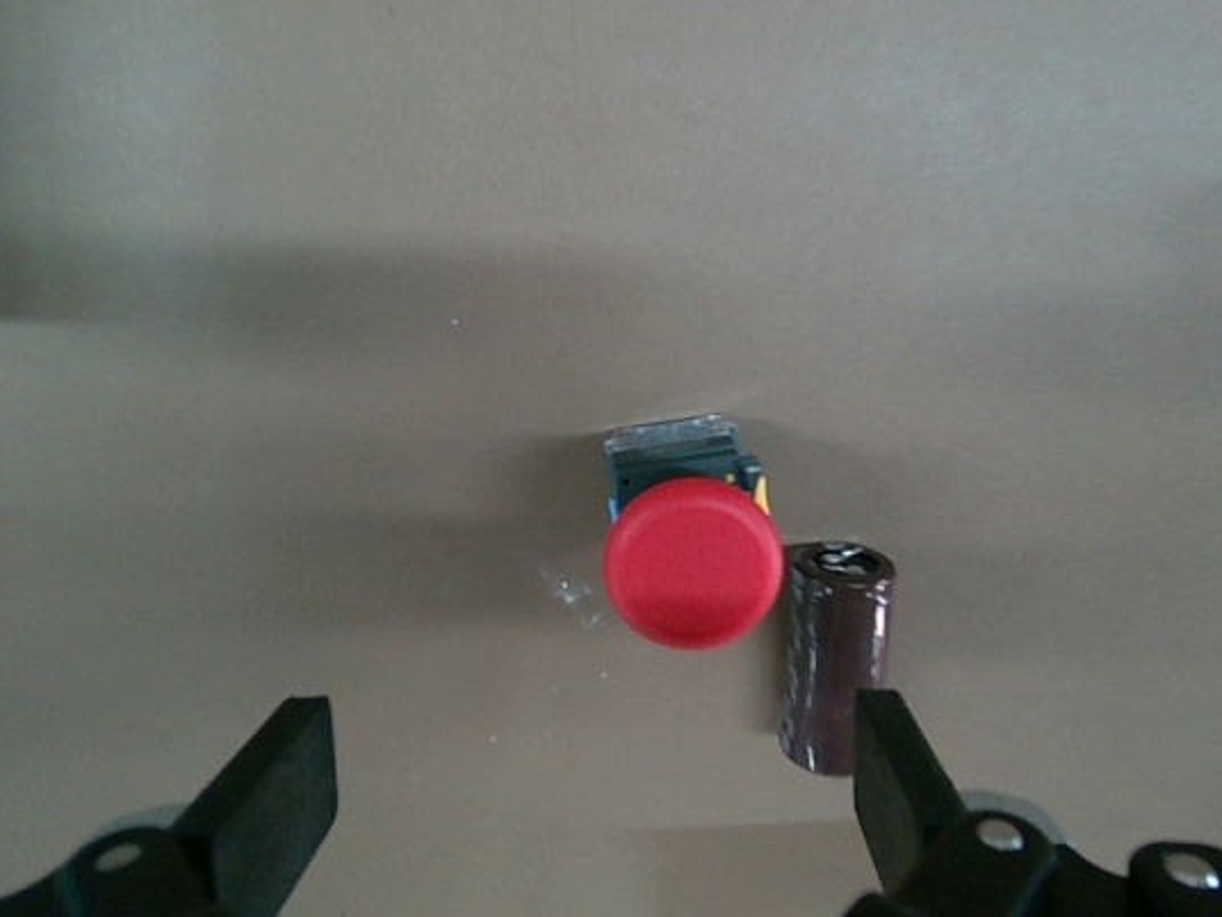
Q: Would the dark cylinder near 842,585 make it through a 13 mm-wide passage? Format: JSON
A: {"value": false}
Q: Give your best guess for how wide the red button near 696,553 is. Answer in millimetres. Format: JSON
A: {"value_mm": 37}
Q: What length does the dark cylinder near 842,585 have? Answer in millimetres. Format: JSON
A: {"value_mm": 65}
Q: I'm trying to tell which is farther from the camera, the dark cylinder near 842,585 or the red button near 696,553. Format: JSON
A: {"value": "dark cylinder"}
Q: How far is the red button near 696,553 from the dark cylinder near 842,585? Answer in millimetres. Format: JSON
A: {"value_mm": 77}
